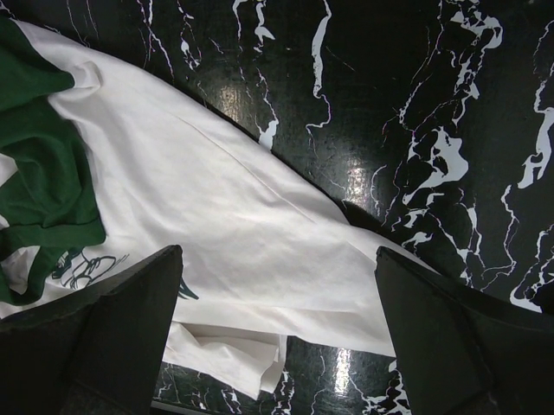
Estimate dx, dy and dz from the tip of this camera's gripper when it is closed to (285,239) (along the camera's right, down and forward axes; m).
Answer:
(0.006, 0.004, 0.123)

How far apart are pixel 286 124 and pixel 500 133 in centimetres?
13.9

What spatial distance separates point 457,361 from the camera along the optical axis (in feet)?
0.266

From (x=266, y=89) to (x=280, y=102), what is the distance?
13 millimetres

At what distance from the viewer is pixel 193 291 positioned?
288mm

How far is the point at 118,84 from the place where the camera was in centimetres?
24.7

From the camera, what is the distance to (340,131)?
0.773 ft

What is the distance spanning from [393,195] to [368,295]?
82 millimetres

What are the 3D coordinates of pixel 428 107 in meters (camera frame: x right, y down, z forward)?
(0.095, -0.066, 0.216)

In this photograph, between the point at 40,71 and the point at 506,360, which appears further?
the point at 40,71

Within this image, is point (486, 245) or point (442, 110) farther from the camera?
point (486, 245)

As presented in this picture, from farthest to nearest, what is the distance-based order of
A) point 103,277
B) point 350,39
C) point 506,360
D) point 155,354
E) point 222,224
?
point 103,277
point 222,224
point 350,39
point 155,354
point 506,360

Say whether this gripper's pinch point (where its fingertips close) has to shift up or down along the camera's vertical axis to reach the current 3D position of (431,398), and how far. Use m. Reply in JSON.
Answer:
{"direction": "down", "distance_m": 0.034}

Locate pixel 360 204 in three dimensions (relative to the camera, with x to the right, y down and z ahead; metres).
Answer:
(0.061, -0.005, 0.257)

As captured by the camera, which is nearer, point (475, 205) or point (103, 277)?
point (475, 205)

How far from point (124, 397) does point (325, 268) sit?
18.3 centimetres

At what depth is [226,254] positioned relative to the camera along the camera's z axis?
0.296 metres

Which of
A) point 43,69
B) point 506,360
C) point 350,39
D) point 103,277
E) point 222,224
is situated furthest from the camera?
point 103,277

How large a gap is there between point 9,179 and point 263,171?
0.709 feet

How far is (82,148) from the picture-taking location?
275 millimetres

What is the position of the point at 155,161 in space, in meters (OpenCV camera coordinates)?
(-0.103, -0.041, 0.279)

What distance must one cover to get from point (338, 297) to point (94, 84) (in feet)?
0.806

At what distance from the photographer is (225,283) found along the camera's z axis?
28.2cm

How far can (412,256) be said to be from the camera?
25.9cm

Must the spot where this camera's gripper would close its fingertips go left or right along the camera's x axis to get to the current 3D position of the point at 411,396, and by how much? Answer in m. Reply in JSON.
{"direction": "right", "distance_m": 0.045}

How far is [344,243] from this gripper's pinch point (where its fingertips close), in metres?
0.115

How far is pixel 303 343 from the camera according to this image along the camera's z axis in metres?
0.338
